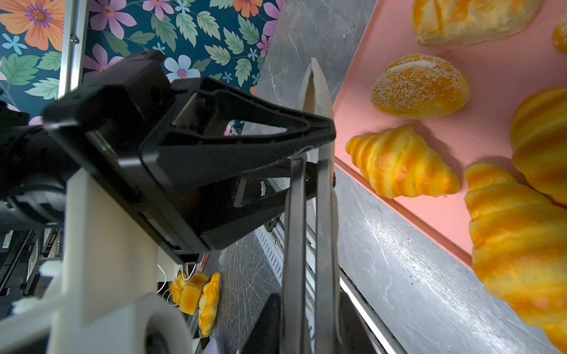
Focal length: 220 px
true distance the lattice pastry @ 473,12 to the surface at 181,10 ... 64.5 cm
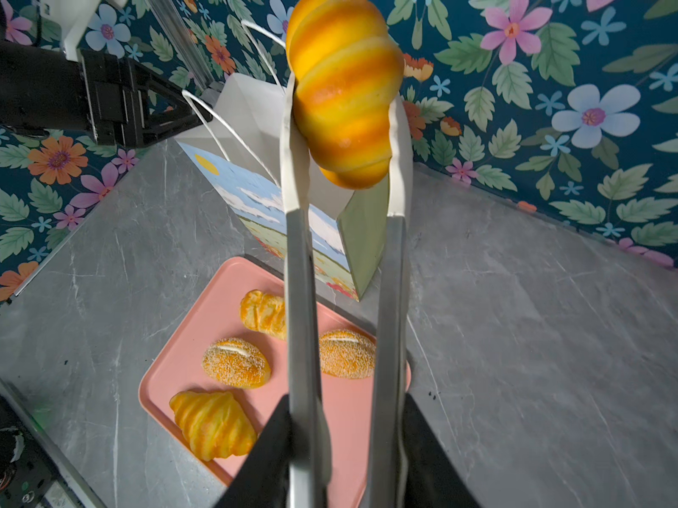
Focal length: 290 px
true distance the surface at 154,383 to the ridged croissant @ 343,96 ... 56.1 cm
